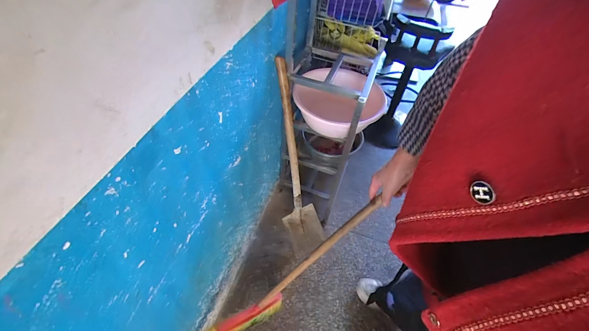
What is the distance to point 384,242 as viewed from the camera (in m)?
1.307

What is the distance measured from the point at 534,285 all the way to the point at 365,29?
3.806 feet

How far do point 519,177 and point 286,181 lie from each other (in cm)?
128.3

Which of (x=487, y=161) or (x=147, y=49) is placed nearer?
(x=487, y=161)

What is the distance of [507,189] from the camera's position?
193 mm

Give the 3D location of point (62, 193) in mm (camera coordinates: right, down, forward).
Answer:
(-279, 34, 337)

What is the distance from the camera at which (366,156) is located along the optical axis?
5.412ft

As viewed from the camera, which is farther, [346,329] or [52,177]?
[346,329]

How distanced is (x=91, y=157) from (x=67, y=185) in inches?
1.64

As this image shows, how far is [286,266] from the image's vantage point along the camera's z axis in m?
1.224

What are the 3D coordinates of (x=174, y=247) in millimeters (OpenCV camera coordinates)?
(-270, 184, 631)

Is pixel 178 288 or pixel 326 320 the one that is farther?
pixel 326 320

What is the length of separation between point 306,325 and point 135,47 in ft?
3.523

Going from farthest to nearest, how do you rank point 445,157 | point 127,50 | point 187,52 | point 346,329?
point 346,329, point 187,52, point 127,50, point 445,157

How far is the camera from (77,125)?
32.9 centimetres

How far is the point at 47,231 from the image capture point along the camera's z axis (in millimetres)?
327

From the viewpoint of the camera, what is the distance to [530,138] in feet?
0.592

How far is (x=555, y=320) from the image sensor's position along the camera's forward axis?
154 millimetres

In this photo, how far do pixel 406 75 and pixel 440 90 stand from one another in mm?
1256

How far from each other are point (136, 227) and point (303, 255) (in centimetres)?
87.9

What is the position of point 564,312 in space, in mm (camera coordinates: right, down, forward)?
(147, 80, 153)

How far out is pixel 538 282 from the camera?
16.6 centimetres

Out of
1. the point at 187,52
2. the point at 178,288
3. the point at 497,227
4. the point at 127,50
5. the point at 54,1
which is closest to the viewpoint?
the point at 497,227
